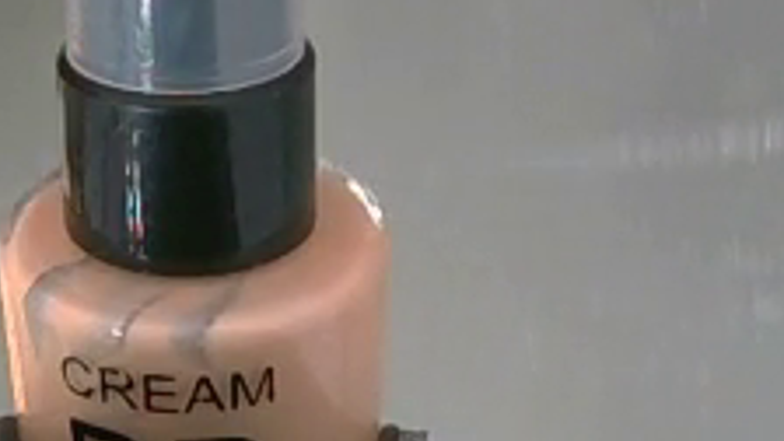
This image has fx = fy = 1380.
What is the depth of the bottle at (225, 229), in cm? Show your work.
Actual span ≈ 3.4 cm
Opposite edges: (5, 229), (379, 229)
Span in the image = 379 - 5 = 374 px
Depth = focal length · actual span / span in the image = 1380 · 3.4 / 374 = 12.5 cm
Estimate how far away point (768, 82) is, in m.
0.255
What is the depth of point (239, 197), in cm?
11.6
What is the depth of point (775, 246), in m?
0.261
